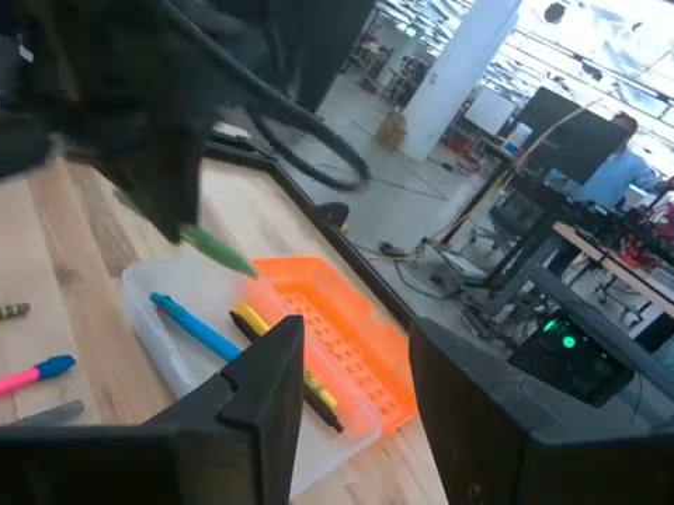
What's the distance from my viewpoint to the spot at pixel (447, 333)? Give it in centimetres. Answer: About 9.7 centimetres.
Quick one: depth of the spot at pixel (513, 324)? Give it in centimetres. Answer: About 322.6 centimetres.
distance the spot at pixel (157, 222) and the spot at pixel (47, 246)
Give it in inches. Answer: About 6.8 inches.
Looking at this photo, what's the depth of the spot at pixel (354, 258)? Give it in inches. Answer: About 26.9 inches.
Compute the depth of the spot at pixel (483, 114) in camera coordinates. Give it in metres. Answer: About 4.875 metres.
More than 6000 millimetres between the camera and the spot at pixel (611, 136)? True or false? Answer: False.
